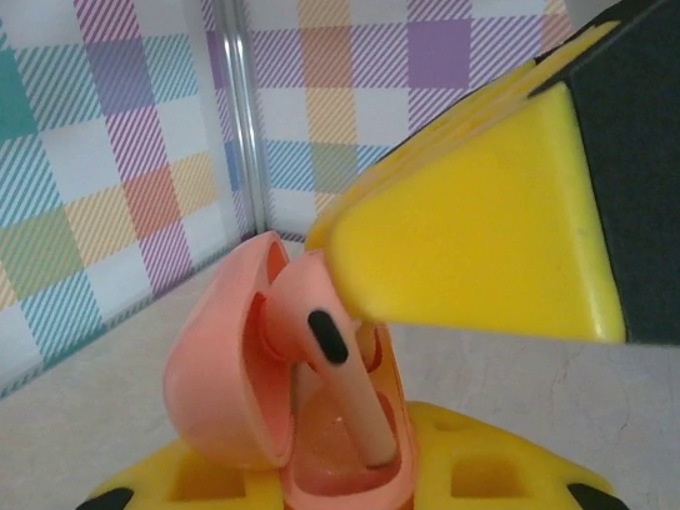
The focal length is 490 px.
Tell me the distance from the viewpoint to point x=315, y=160.
Roughly 832 mm
Let me know the depth of the lid seen at x=233, y=384.
Roughly 58 mm
Nearer to camera: the earbud seen at x=314, y=321, or point x=241, y=49?
The earbud seen at x=314, y=321
Quick one: depth of the big yellow wedge seen at x=476, y=246?
Roughly 64 mm
